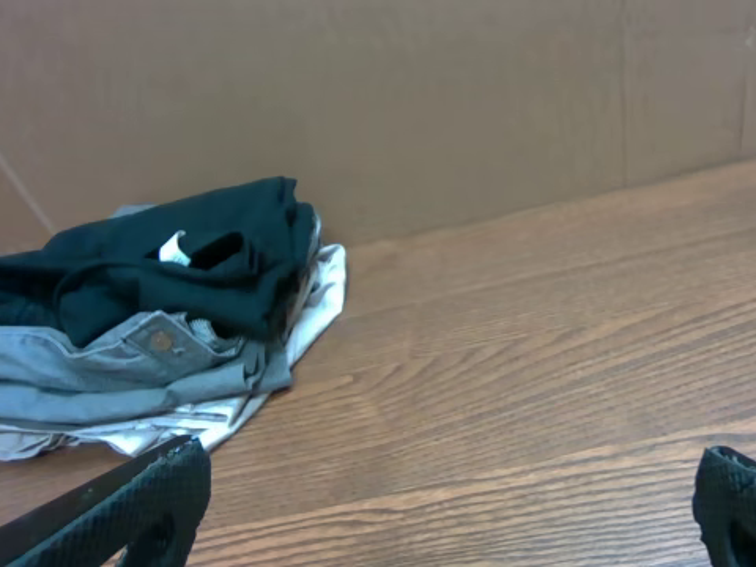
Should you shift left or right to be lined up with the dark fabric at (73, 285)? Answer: Left.
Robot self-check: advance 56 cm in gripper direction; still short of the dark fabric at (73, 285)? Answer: No.
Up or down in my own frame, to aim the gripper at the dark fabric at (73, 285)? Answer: Down.
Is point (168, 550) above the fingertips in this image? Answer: No.
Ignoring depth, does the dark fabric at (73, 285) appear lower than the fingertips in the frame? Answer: No.
